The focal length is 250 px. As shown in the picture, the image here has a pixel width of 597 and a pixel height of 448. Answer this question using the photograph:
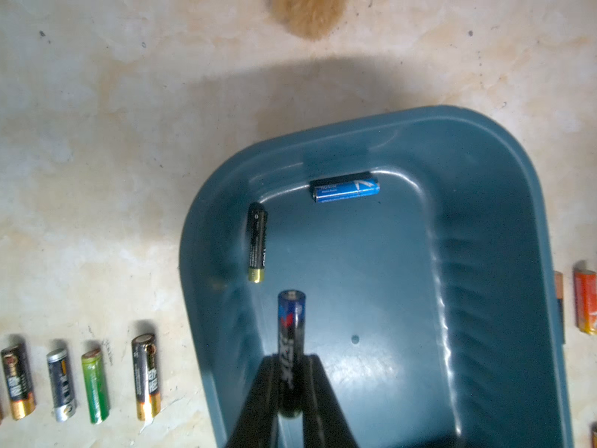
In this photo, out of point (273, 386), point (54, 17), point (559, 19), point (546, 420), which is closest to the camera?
point (273, 386)

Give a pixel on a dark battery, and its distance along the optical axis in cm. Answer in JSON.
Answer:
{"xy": [291, 322], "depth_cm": 7.8}

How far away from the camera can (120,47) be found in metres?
0.158

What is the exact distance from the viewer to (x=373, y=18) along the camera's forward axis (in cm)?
16.8

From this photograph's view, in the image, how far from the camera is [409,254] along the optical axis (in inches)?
6.91

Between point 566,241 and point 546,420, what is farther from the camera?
point 566,241

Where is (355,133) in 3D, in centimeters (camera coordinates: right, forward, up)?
(2.4, 10.7, 3.6)

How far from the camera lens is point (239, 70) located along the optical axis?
16.4cm

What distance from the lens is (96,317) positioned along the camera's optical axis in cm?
16.7

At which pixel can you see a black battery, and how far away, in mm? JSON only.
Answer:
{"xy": [256, 242], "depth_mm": 154}

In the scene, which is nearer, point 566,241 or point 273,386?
point 273,386

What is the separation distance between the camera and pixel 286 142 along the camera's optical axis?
0.341 feet

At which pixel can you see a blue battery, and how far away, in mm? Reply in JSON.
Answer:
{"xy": [344, 187], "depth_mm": 161}

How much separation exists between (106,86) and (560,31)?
31.0 centimetres

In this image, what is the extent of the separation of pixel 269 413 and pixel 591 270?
0.261 metres

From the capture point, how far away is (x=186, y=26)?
160 millimetres

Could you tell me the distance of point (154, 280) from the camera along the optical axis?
16.8 cm

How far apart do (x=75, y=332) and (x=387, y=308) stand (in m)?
0.212

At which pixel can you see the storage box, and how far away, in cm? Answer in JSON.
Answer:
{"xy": [529, 186], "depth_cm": 11.0}

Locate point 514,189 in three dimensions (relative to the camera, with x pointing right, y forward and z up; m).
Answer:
(0.100, 0.117, 0.015)

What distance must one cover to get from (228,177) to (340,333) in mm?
128
